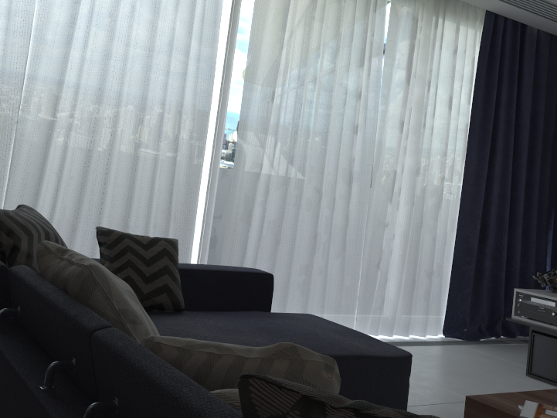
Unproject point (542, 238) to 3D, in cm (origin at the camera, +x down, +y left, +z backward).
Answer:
(24, -223, -586)

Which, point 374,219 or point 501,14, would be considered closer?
point 374,219

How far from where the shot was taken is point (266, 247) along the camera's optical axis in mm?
4403

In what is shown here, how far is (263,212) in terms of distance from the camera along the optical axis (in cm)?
433

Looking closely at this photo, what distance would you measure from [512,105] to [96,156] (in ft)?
11.2

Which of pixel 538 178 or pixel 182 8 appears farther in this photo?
pixel 538 178

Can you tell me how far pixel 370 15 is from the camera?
468cm

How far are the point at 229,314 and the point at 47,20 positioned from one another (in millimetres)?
1816

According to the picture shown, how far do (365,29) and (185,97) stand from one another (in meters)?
1.41

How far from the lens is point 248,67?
419cm

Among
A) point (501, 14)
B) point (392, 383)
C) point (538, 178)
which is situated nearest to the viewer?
point (392, 383)

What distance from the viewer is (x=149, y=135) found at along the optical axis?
396 cm

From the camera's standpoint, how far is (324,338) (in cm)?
310

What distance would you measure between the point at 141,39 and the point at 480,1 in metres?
2.67

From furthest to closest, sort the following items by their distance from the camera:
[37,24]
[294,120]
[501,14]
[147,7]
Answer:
[501,14]
[294,120]
[147,7]
[37,24]

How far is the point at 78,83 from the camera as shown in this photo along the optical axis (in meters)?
3.66

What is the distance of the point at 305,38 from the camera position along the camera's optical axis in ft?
14.3

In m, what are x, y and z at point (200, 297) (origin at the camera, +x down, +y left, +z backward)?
(0.43, 0.39, -3.48)

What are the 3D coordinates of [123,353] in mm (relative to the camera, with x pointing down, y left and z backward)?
(266, 287, -1307)

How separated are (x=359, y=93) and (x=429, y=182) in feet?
3.24

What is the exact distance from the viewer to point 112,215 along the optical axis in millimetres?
3891

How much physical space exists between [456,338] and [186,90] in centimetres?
281
